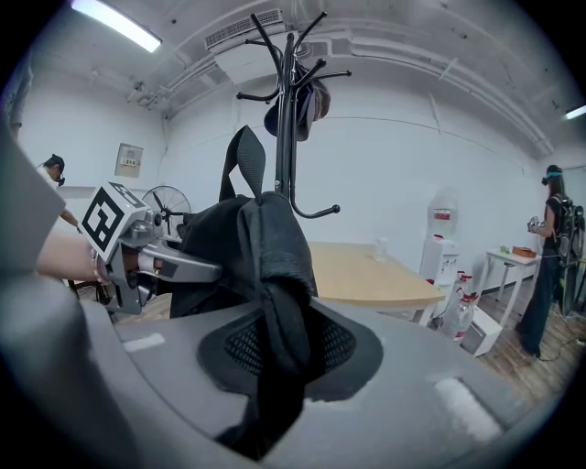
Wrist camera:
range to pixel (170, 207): 152 centimeters.
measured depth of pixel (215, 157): 157 centimeters.
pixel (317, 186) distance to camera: 136 centimeters.
